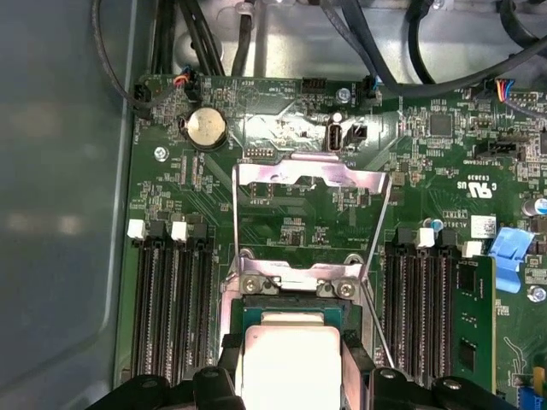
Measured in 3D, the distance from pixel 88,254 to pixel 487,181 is 19.7 centimetres.
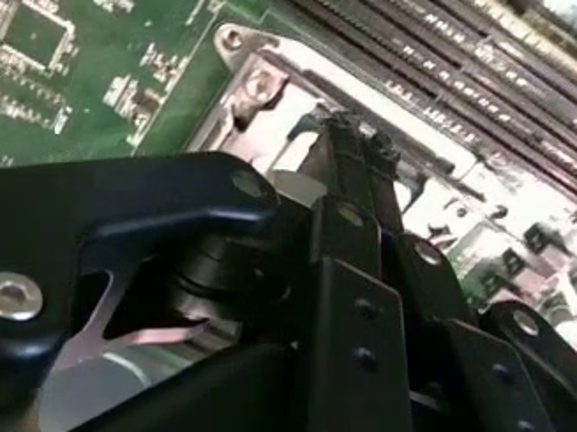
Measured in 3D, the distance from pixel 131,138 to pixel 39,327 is 14.0 centimetres.
